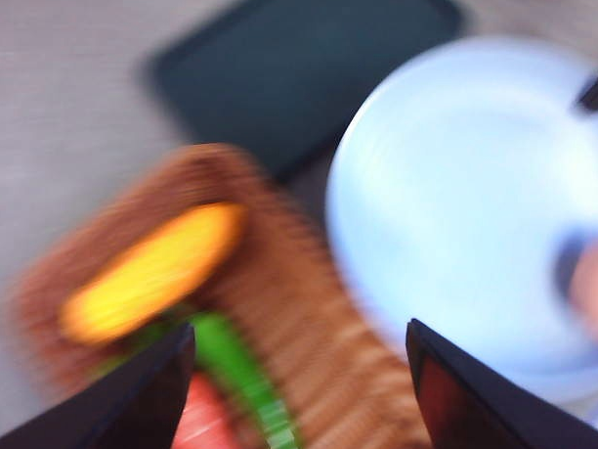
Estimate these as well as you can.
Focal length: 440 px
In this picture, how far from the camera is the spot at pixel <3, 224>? The camera is 391 mm from the spot at pixel <3, 224>.
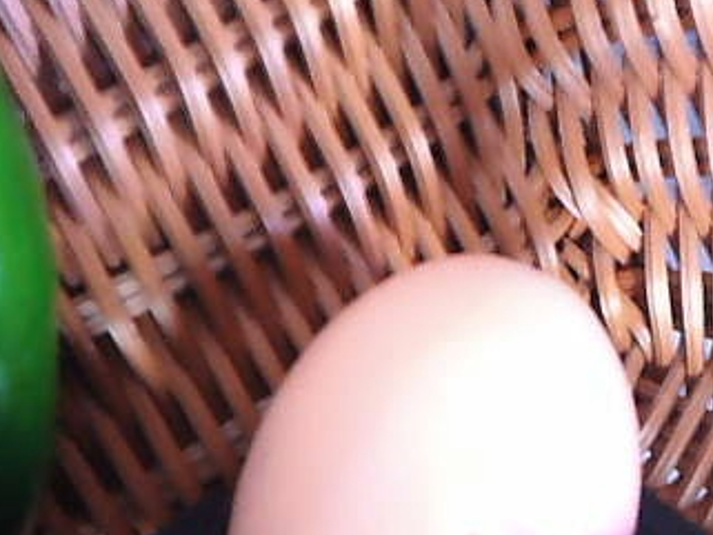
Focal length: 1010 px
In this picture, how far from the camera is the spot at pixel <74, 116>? The camera is 118 mm from the spot at pixel <74, 116>.
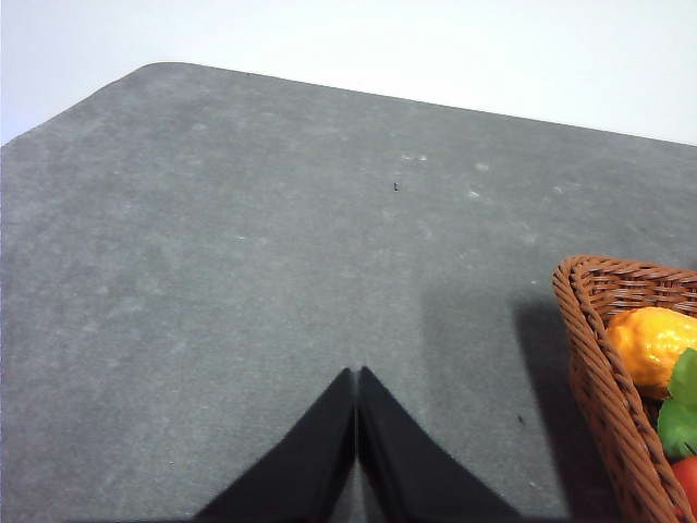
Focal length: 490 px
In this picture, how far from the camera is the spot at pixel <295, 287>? The camera is 335 mm from the spot at pixel <295, 287>.
